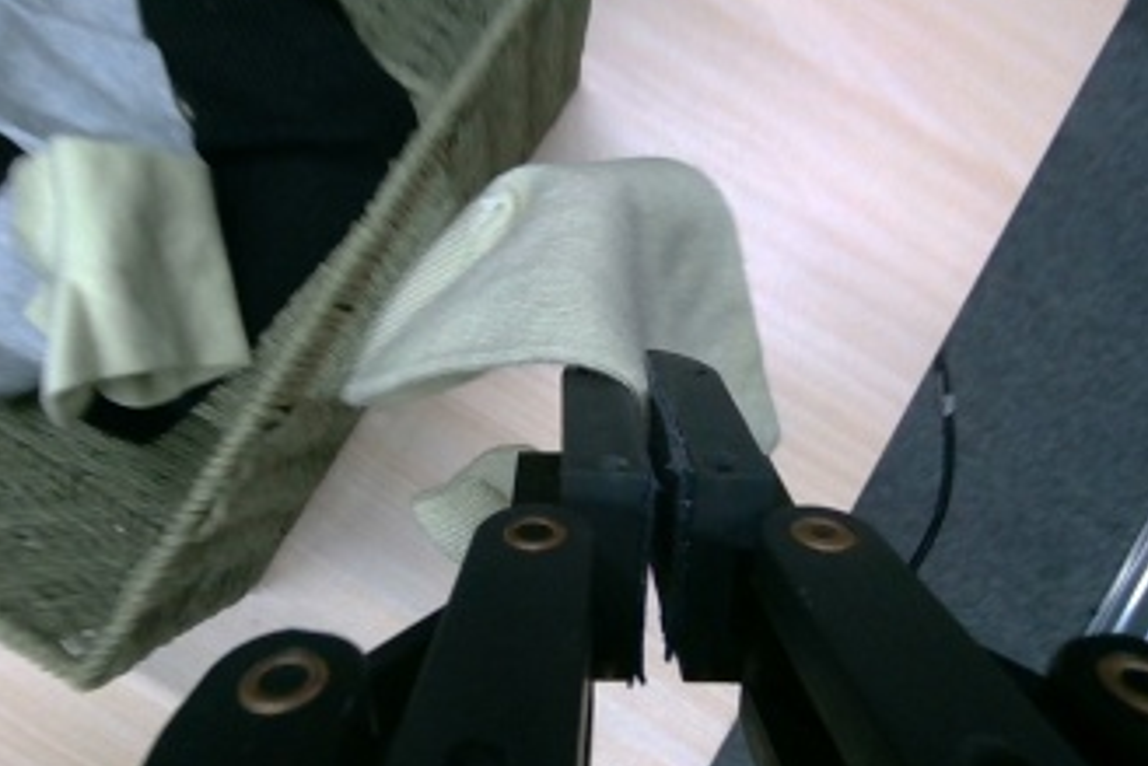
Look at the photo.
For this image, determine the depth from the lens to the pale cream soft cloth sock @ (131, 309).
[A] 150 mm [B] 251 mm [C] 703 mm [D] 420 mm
B
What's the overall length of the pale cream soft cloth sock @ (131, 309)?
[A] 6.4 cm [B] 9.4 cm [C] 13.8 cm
B
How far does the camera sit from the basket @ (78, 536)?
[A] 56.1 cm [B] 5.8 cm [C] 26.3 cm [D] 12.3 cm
C
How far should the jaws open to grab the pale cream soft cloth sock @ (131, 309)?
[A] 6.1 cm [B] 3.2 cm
A
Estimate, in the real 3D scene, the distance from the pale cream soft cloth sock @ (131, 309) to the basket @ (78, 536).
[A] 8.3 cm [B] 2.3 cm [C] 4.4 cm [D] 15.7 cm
A
